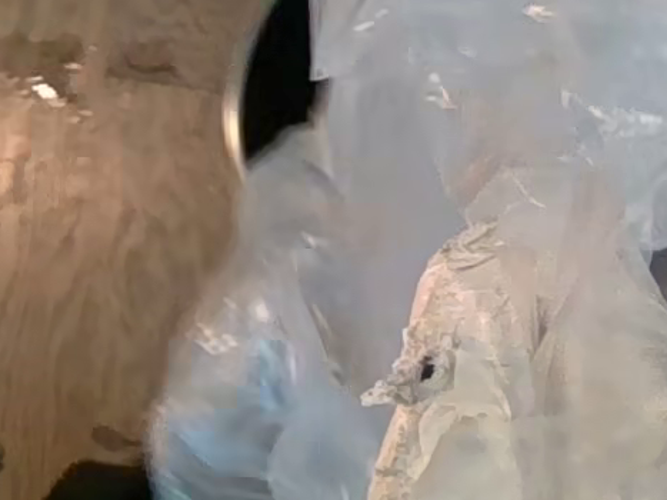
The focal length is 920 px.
Estimate the distance between the camera and point [93, 280].
Answer:
811mm
dist point [160, 162] to point [72, 326]?
Answer:
162mm
How far is point [133, 459] located from point [93, 280]?
Answer:
158mm
I'd like the distance from the camera to point [72, 326].
Answer:
818mm
Can you tell if point [133, 459] is more than 400mm away from the camera? Answer yes or no.
Answer:
yes
Distance of point [206, 196] from the lens?
Answer:
783mm
